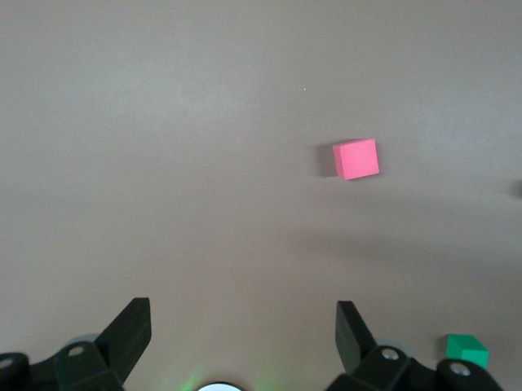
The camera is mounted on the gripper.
1. Gripper needs to face the pink cube at (356, 156). What's the shift across and up/down?
Right by 16.5 centimetres; up by 10.1 centimetres.
2. Would a 19 centimetres advance of the TCP along its approach vector fall short of the pink cube at (356, 156)?
Yep.
